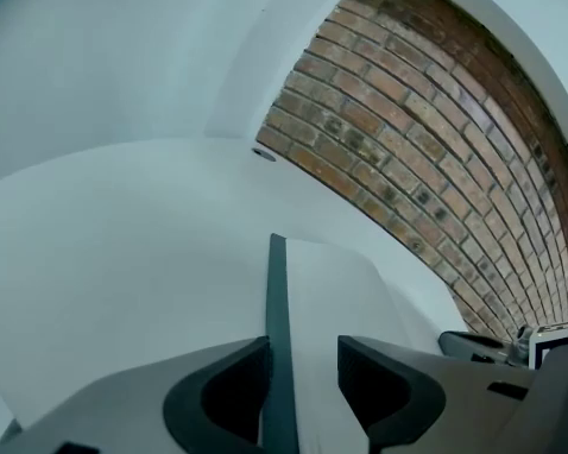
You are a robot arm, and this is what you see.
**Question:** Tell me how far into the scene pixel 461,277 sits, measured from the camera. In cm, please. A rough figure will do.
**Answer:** 45 cm, roughly.

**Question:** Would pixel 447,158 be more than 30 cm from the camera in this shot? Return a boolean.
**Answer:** true

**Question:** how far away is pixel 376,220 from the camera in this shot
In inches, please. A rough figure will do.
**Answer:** I'd say 20 in.

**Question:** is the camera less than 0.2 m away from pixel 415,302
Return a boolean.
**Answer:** false

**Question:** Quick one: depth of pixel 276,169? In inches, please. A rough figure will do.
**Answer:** I'd say 16 in.

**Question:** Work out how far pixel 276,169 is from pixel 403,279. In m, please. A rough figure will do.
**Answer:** It's about 0.35 m.

